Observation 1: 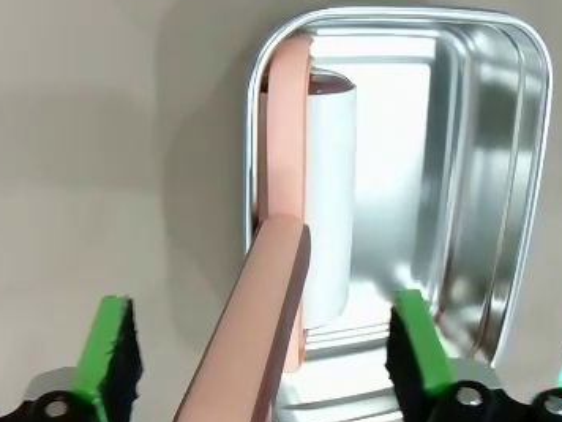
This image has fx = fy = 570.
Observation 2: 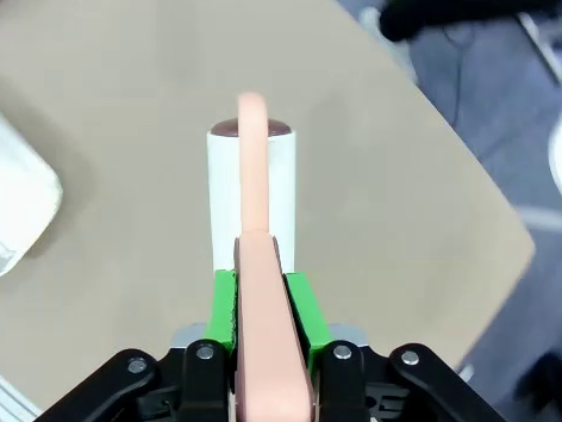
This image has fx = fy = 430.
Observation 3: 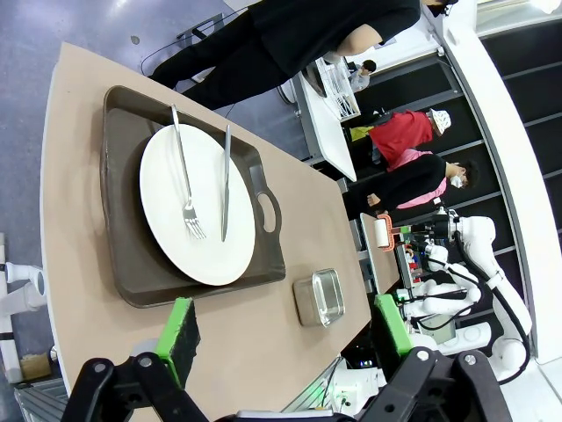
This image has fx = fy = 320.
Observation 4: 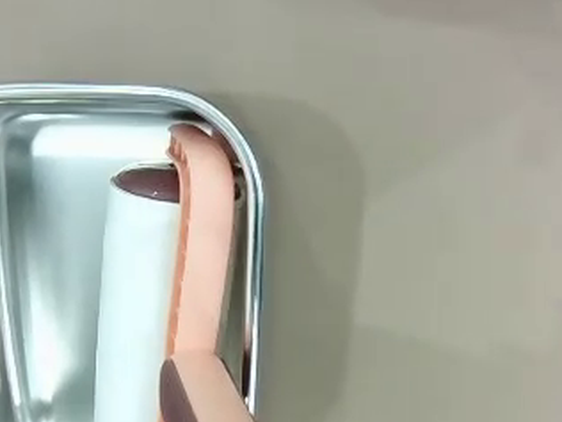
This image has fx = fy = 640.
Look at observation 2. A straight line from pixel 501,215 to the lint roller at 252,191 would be 486 millimeters long.
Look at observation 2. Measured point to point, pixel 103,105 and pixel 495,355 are 1767 millimeters apart.
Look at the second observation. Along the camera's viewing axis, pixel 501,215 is 541 millimeters out.
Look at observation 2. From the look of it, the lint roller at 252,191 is 171 millimeters from the camera.
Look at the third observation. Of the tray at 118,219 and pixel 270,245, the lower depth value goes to the tray at 118,219.
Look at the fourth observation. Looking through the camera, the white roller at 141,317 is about 194 millimeters away.
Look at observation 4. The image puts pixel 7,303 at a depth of 250 millimeters.
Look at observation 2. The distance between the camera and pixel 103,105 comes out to 414 millimeters.
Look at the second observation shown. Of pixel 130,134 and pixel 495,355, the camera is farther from pixel 495,355.
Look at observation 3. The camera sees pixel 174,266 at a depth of 413 millimeters.
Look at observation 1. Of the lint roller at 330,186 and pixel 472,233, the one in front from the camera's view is the lint roller at 330,186.
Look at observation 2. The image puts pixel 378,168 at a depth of 491 millimeters.
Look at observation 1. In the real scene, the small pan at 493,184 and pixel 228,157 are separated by 124 millimeters, point to point.
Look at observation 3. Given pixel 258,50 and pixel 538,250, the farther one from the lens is pixel 538,250.
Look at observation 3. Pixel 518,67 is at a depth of 3217 millimeters.
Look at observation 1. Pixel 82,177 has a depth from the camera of 236 millimeters.
